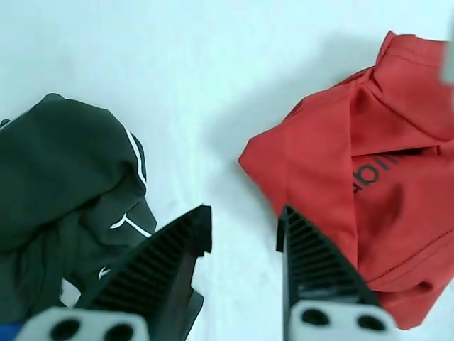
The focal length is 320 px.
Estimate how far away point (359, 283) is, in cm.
8.7
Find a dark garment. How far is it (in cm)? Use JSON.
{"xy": [74, 211], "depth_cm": 23.3}
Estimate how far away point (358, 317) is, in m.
0.074
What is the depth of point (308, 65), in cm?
26.6
